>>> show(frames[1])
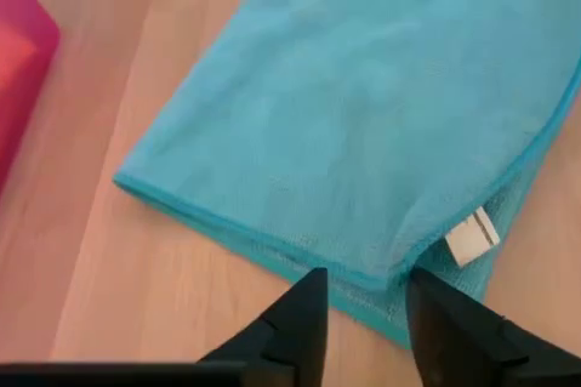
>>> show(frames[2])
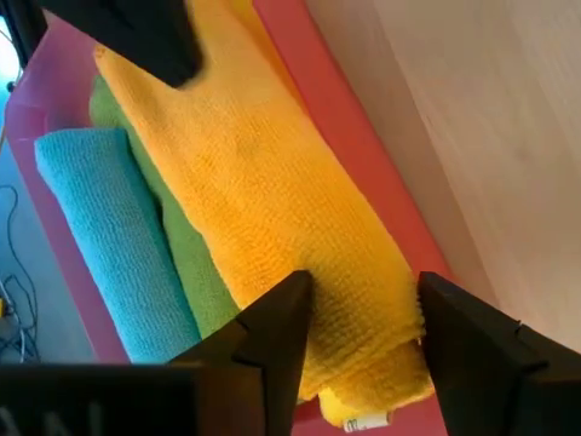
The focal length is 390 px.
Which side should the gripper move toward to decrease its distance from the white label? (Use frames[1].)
right
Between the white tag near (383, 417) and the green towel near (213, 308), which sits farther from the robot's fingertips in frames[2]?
the green towel
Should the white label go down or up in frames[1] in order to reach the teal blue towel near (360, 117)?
up
